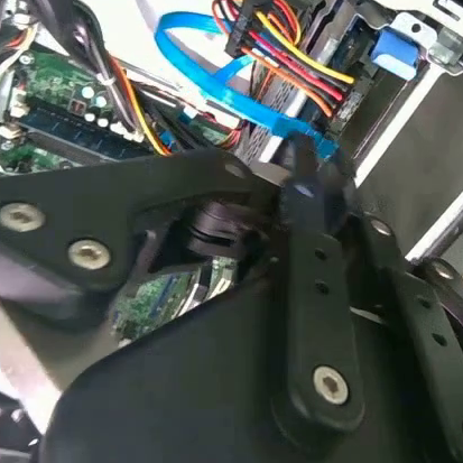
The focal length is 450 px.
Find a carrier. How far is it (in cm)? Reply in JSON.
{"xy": [391, 51], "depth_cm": 16.1}
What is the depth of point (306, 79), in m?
0.165
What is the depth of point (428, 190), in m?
0.231
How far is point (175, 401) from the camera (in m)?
0.060
